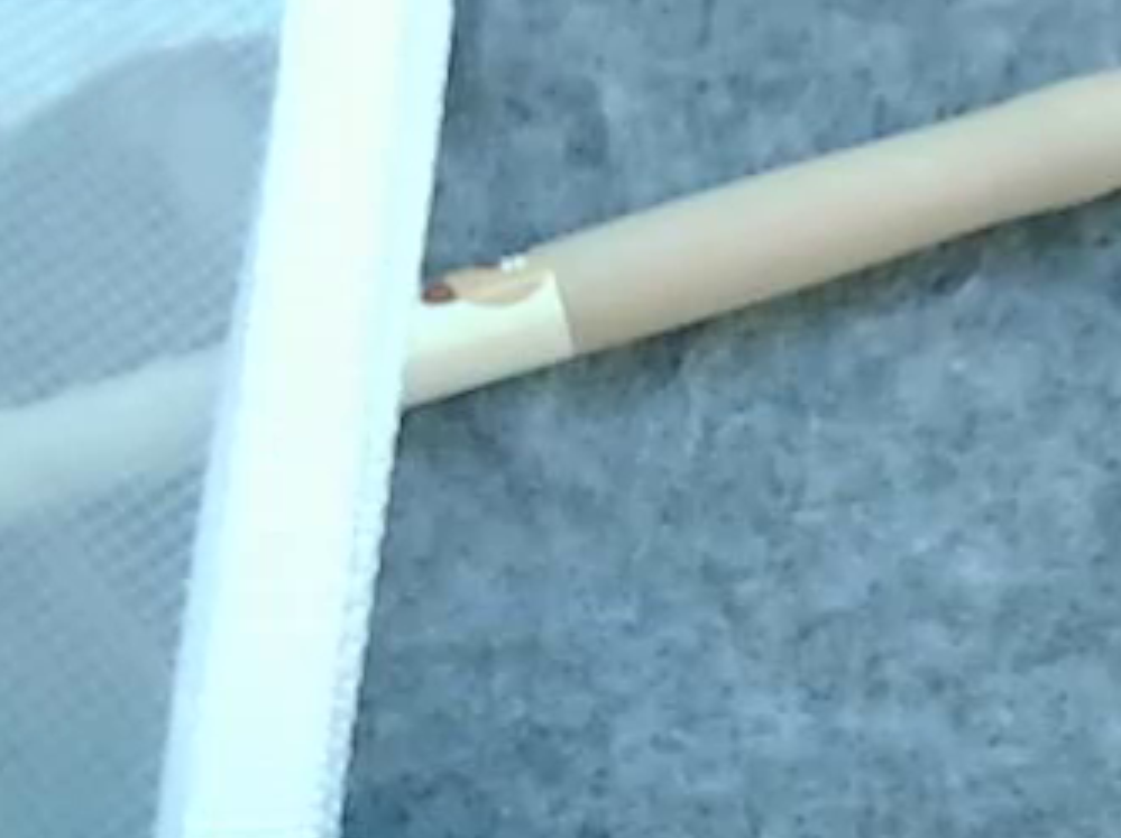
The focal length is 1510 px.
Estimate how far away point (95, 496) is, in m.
0.132
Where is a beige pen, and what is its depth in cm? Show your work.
Pixel: (829, 210)
Edge pixels: (804, 162), (841, 278)
Span in pixels = sqrt((841 - 804)^2 + (278 - 162)^2) = 122 px
Actual span: about 1.1 cm
Depth = focal length * actual span / span in pixels = 1510 * 1.1 / 122 = 13.6 cm
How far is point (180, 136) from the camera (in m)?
0.136
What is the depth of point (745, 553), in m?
0.143
